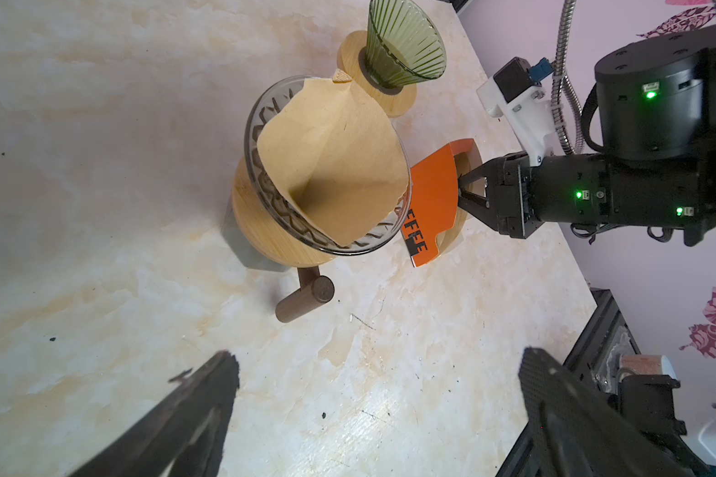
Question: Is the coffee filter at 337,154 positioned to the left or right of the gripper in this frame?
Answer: left

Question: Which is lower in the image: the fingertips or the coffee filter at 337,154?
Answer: the fingertips

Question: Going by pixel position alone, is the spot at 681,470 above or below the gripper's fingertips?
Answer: below

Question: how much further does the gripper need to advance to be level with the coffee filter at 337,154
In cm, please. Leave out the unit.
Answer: 15.1

